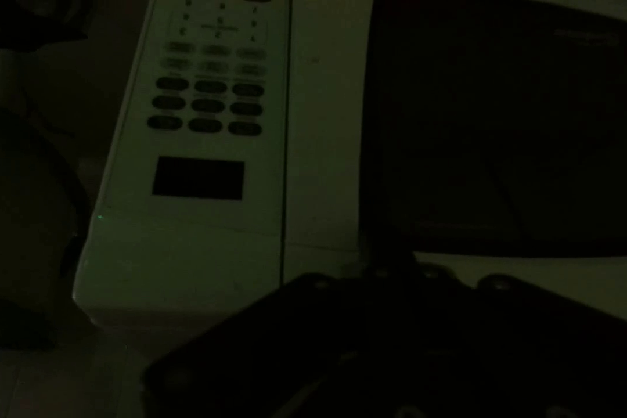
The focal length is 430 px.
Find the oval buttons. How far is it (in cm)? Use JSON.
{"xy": [207, 105], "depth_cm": 20.2}
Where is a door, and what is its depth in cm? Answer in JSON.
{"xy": [484, 133], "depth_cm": 22.1}
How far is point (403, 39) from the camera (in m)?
0.25
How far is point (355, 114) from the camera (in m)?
0.21
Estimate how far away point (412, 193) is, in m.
0.20
